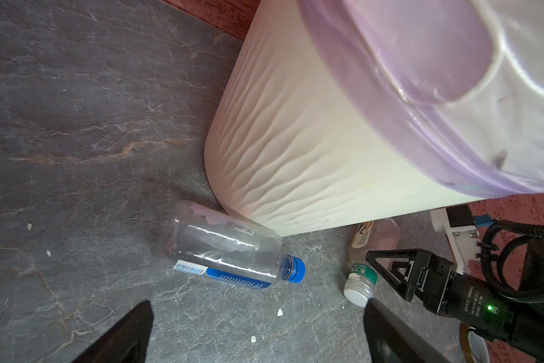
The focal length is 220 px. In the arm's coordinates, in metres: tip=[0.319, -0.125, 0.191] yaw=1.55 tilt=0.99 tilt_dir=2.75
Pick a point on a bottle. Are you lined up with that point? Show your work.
Bottle: at (221, 247)
Going straight down, the gripper lands at: (176, 302)
Offset right in the picture ≈ 0.024 m
Offset up in the picture ≈ 0.048 m
Picture right, in the arm's axes = (cos(yaw), sin(yaw)) = (cos(1.55), sin(1.55)) = (0.021, 1.000)
Picture up, in the arm's axes = (-sin(yaw), cos(yaw)) = (-1.000, 0.021)
Move = offset right · picture right + offset up · picture up = 0.024 · (0.021, 1.000) + 0.048 · (-1.000, 0.021) = (-0.047, 0.025) m
Target = tip + move = (0.319, -0.125) + (-0.047, 0.025) = (0.272, -0.100) m
Length of the move = √((-0.047)² + 0.025²) = 0.053 m
Lined up (within 0.02 m)? 0.053 ≥ 0.02, so no
